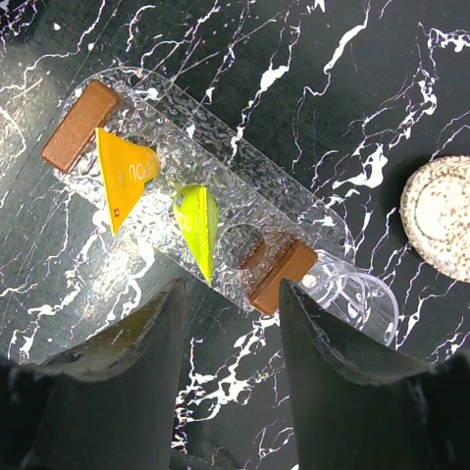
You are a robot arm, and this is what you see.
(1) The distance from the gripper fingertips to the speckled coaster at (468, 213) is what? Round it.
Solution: Approx. 0.32 meters
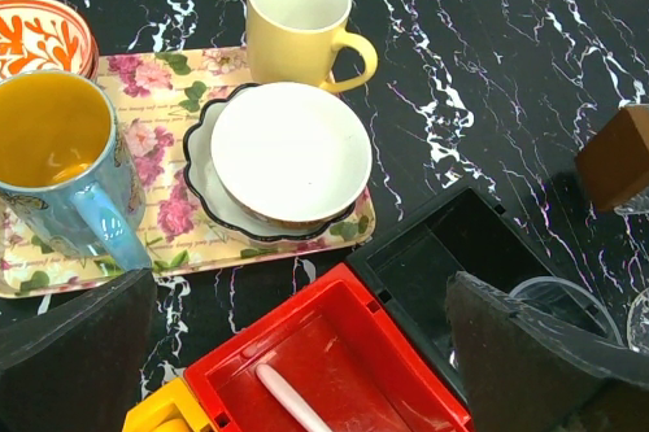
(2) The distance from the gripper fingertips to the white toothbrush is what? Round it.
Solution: Approx. 0.22 meters
